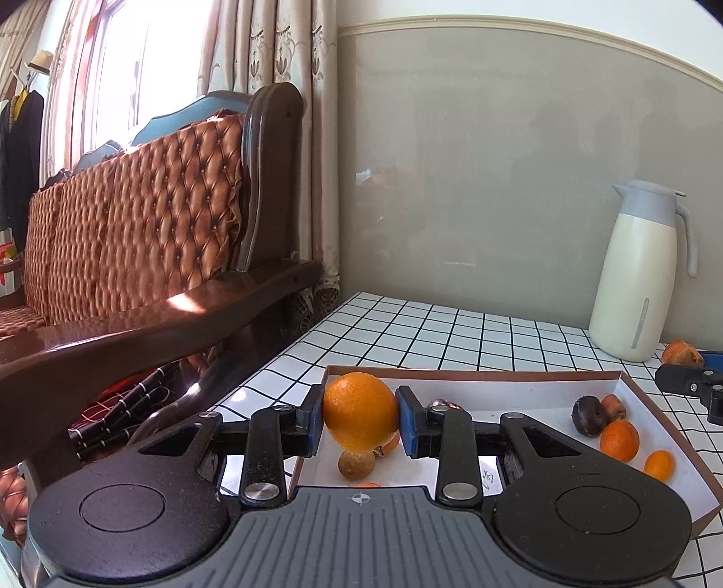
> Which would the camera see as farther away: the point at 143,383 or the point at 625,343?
the point at 143,383
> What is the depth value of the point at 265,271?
about 50.8 cm
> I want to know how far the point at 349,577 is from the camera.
about 4.0 cm
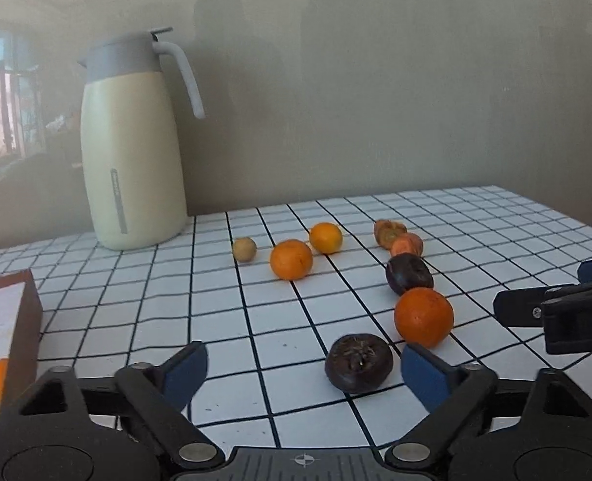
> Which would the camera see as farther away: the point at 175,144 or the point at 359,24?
the point at 359,24
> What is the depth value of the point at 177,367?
about 11.1 cm
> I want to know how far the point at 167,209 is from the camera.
about 43.3 cm
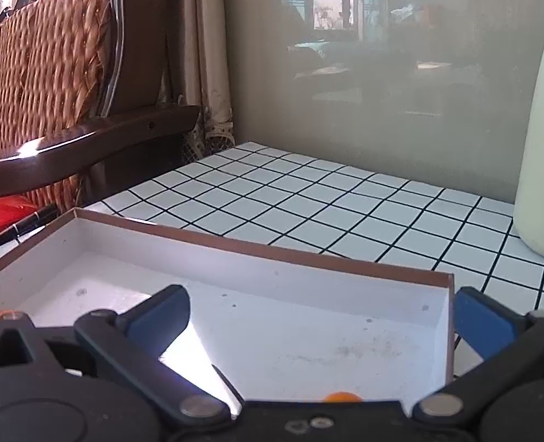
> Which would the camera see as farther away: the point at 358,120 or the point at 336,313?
the point at 358,120
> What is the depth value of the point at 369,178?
about 49.7 cm
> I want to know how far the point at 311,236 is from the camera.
about 38.6 cm
